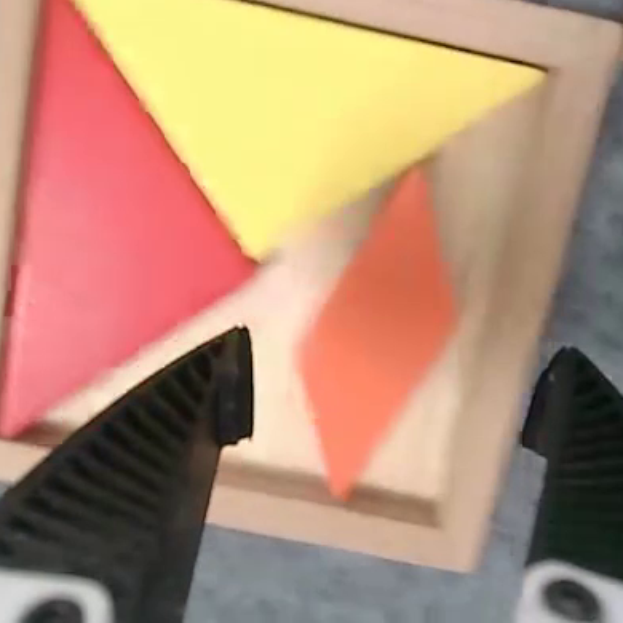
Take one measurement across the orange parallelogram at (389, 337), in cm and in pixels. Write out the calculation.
Physical size ≈ 2.6 cm
Endpoints: (328, 302), (433, 363)
Size in pixels = sqrt((433 - 328)^2 + (363 - 302)^2) = 121 px
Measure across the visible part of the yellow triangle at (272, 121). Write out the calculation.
Physical size ≈ 4.9 cm
Endpoints: (243, 251), (297, 15)
Size in pixels = sqrt((297 - 243)^2 + (251 - 15)^2) = 242 px
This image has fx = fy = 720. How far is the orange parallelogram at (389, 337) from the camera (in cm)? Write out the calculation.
Distance from the camera = focal length * physical size / size in pixels = 720 * 2.6 / 121 = 15.5 cm
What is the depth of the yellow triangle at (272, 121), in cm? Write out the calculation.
Distance from the camera = focal length * physical size / size in pixels = 720 * 4.9 / 242 = 14.6 cm
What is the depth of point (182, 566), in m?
0.091
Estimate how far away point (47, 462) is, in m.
0.092
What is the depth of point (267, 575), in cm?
17.7
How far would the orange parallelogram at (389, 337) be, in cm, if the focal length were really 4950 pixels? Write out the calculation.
Distance from the camera = focal length * physical size / size in pixels = 4950 * 2.6 / 121 = 106.4 cm
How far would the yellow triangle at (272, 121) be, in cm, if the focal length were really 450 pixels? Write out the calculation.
Distance from the camera = focal length * physical size / size in pixels = 450 * 4.9 / 242 = 9.1 cm
